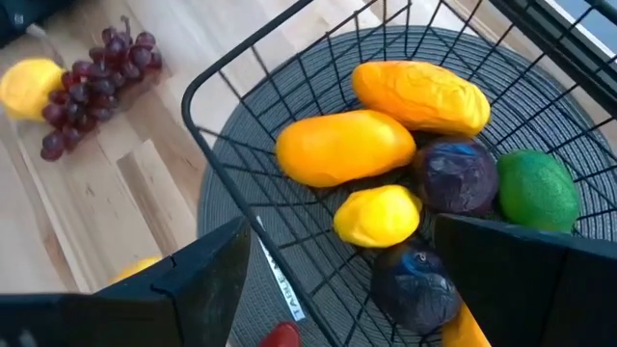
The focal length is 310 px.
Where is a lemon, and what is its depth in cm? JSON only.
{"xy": [33, 77], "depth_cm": 31.2}
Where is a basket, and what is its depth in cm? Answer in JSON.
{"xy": [311, 76], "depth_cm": 30.5}
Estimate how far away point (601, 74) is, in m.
0.28
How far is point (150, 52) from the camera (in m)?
0.33
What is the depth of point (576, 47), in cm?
28.2
